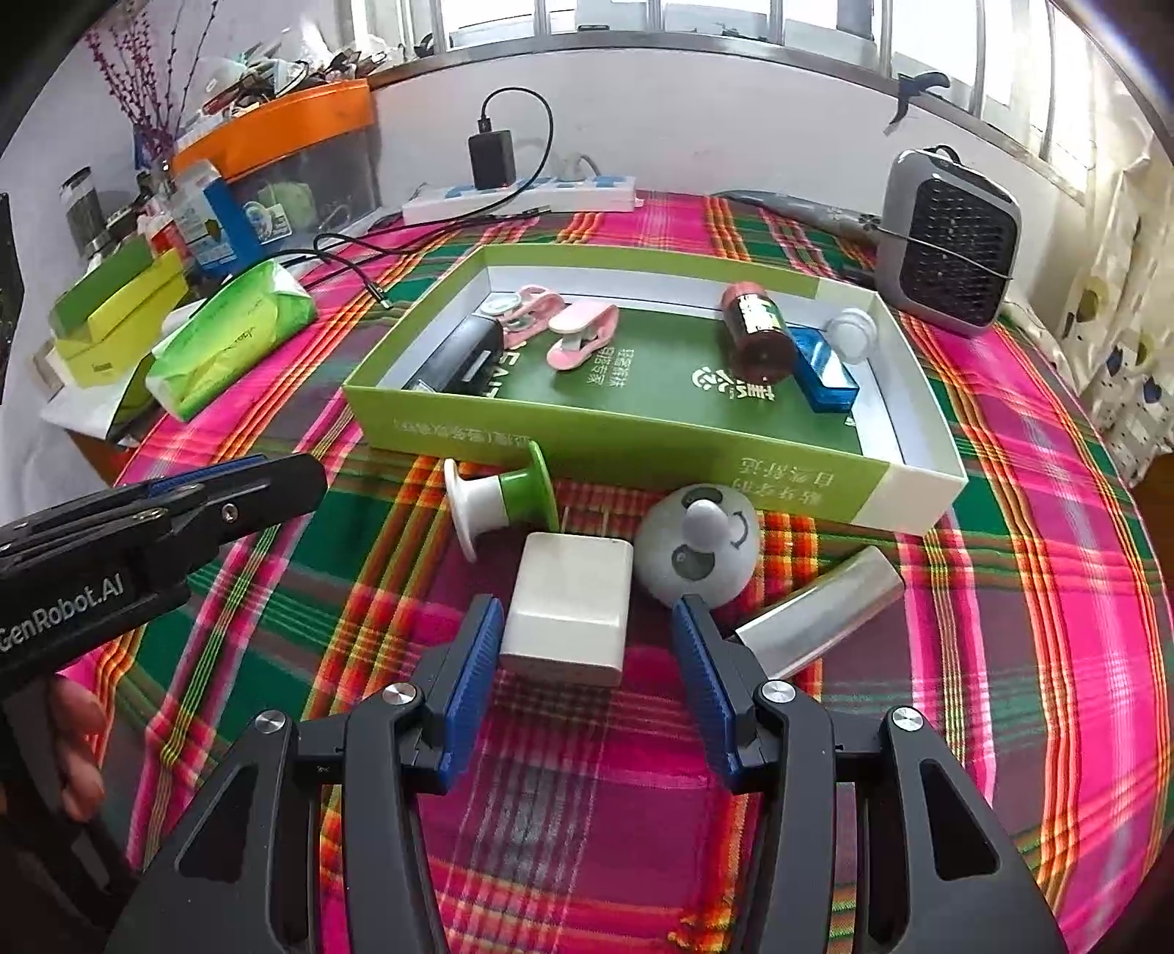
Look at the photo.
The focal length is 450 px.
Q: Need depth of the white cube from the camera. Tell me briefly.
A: I'd estimate 11.7 cm.
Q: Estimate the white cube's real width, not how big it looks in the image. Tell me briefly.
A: Somewhere near 3.1 cm.
